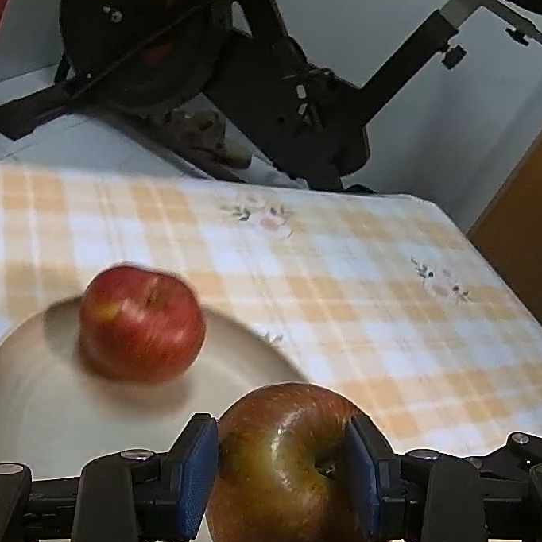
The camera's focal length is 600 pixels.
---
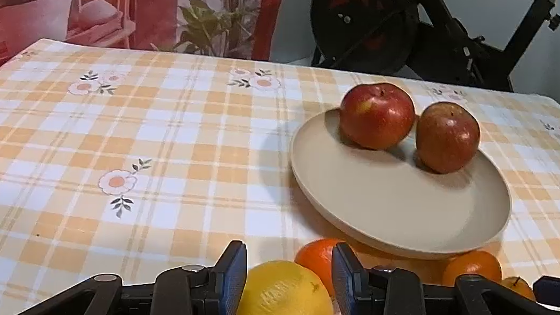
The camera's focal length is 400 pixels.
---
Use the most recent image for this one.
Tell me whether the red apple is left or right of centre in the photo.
Right.
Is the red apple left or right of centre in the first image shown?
Left.
